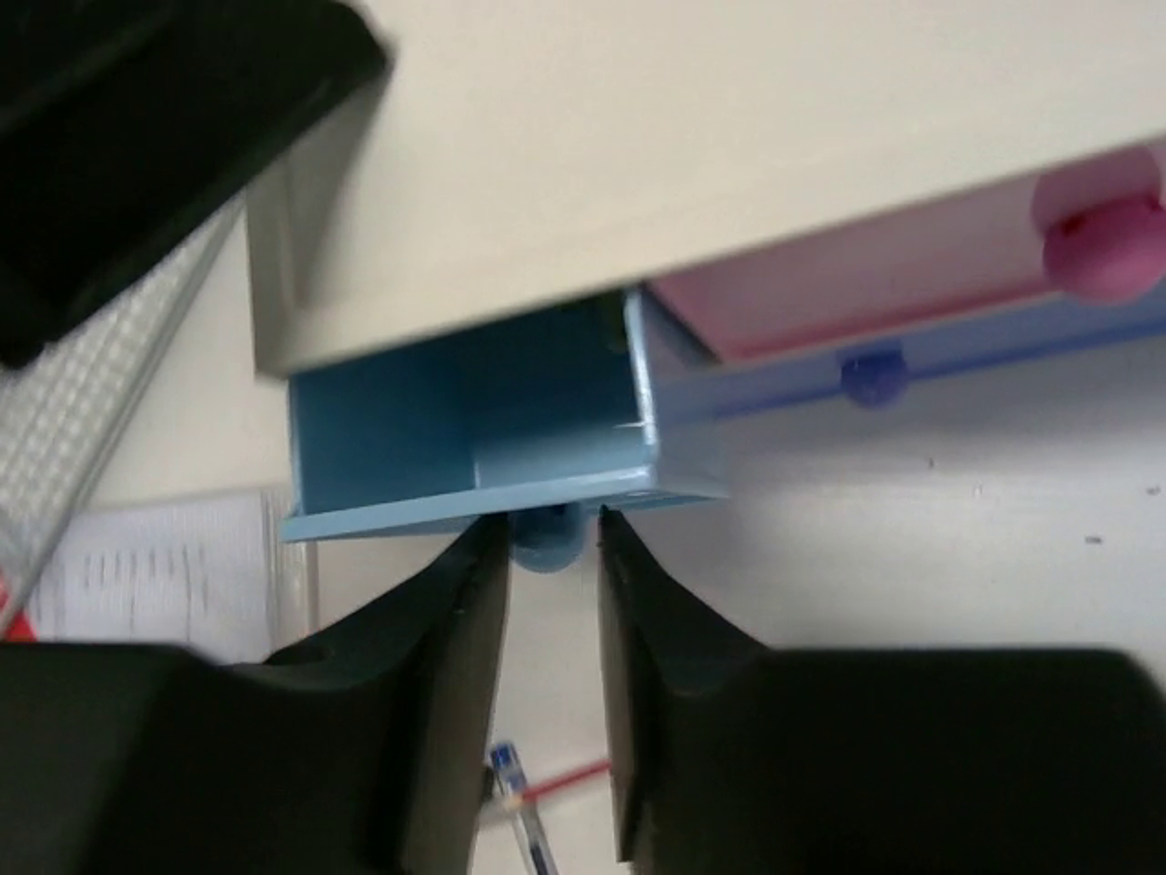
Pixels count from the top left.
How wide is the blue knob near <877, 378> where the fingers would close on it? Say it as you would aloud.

Two centimetres

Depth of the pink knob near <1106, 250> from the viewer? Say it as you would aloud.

Twelve centimetres

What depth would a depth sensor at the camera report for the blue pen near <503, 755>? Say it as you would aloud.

Twenty-eight centimetres

